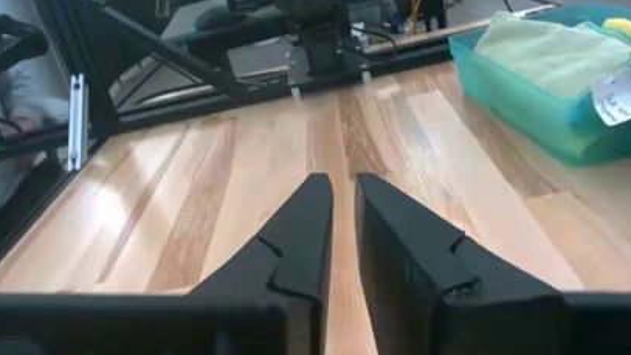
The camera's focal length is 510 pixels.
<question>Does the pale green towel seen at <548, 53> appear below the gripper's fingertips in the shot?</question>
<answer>No.</answer>
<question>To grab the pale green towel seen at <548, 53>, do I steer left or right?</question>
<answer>Right.</answer>
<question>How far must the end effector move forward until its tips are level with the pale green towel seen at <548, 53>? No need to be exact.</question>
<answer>0.37m.</answer>
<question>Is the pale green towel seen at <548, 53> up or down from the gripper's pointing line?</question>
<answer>Down.</answer>
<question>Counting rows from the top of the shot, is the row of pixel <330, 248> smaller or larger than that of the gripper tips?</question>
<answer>Larger.</answer>
